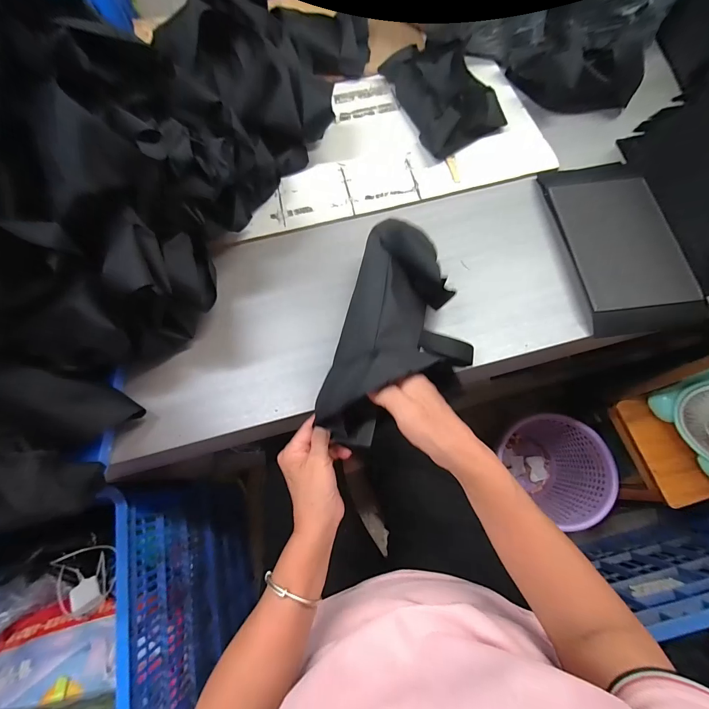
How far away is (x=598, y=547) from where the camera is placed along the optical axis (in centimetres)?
96.9

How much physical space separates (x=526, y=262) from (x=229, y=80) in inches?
20.37

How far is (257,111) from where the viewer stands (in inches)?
19.20

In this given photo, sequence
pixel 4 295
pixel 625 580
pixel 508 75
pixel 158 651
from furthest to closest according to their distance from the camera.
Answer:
pixel 625 580 > pixel 508 75 > pixel 158 651 > pixel 4 295

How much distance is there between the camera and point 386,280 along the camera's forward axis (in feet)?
1.28

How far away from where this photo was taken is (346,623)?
36.4cm

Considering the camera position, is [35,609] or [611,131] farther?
[35,609]

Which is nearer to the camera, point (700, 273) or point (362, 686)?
point (362, 686)

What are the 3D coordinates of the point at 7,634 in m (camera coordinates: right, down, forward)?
(-0.662, 0.532, 0.636)

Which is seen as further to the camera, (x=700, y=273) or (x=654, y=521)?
(x=654, y=521)

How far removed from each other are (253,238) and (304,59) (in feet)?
1.09

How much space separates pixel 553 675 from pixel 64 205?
0.58 meters

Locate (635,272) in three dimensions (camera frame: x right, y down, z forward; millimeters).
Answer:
(387, -113, 460)

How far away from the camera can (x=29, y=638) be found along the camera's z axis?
0.62 m

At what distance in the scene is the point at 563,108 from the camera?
0.58 meters

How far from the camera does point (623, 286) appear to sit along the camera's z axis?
464mm

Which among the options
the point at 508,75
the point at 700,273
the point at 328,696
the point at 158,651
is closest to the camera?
the point at 328,696

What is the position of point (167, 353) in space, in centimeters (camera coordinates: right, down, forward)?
(-26.4, -0.2, 47.2)

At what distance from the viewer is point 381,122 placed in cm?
61.2

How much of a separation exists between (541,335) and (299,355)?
0.35 m

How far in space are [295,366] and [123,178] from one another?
0.918 feet

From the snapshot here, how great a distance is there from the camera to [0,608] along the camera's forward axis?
644 mm

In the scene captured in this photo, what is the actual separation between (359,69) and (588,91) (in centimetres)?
39.8
